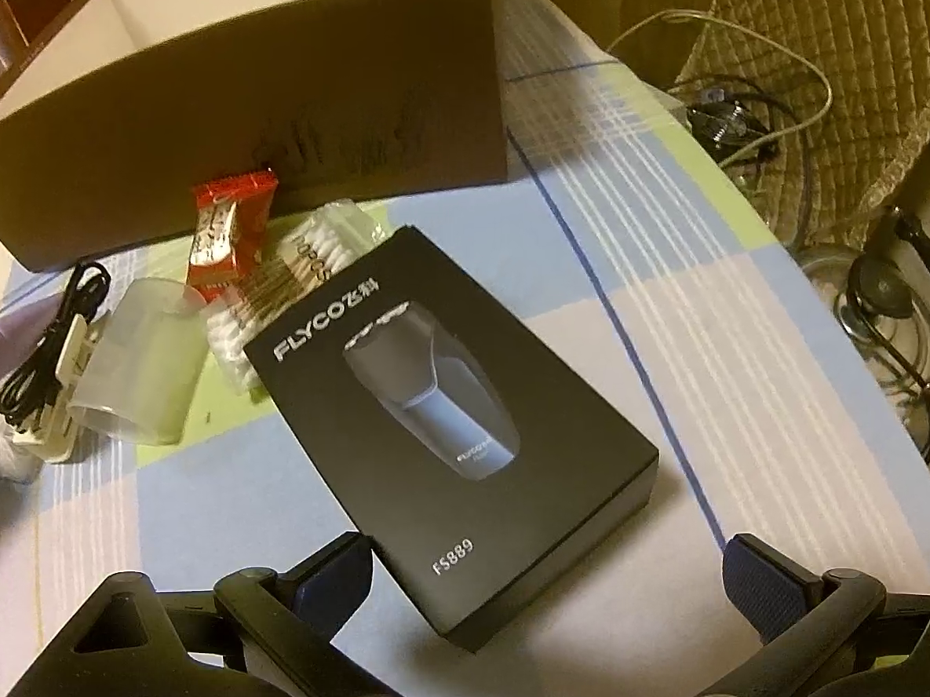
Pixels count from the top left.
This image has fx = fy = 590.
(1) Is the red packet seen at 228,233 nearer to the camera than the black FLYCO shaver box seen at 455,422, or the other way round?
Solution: The black FLYCO shaver box
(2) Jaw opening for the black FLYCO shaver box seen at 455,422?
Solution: 3.0 inches
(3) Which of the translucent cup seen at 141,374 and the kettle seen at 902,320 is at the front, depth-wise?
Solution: The translucent cup
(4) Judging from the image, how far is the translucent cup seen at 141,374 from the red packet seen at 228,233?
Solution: 3.0 inches
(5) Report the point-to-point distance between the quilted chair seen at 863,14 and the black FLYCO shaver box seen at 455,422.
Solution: 26.2 inches
